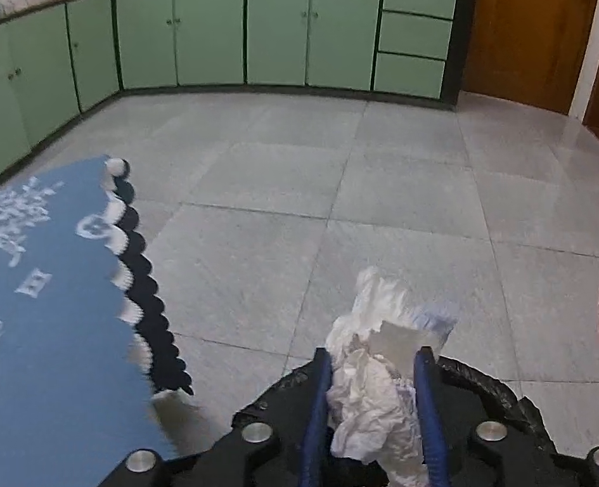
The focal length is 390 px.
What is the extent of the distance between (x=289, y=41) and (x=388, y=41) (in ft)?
1.715

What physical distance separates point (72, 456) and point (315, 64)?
6.854 feet

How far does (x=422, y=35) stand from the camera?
1684 millimetres

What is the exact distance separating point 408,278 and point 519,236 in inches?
16.89

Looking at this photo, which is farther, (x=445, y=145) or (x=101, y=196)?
(x=445, y=145)

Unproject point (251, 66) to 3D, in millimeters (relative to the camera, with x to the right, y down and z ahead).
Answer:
(-303, -985, 2021)

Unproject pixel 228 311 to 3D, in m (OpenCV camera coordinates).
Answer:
(-0.166, 0.153, 0.877)

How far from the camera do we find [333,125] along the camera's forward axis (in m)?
1.689

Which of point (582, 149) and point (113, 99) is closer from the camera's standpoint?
point (582, 149)

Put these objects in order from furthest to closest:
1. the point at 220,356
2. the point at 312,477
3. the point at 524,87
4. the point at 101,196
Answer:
the point at 524,87 → the point at 220,356 → the point at 101,196 → the point at 312,477

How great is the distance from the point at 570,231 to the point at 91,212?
4.328 feet

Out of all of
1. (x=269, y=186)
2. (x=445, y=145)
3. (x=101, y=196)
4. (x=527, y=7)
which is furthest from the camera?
(x=527, y=7)

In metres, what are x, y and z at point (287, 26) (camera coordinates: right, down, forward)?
(-0.109, -1.144, 1.832)

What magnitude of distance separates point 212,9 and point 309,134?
3.391 ft

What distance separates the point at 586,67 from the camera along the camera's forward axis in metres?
1.849

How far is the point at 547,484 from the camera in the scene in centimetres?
5.4

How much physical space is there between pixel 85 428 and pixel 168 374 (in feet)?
1.652

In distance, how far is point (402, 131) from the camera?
164.9 centimetres

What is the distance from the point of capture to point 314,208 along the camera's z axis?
3.850 ft

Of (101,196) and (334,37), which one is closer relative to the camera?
(101,196)

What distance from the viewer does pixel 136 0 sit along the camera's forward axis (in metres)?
1.878

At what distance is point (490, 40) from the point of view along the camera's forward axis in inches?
78.73

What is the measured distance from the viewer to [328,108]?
1869 mm
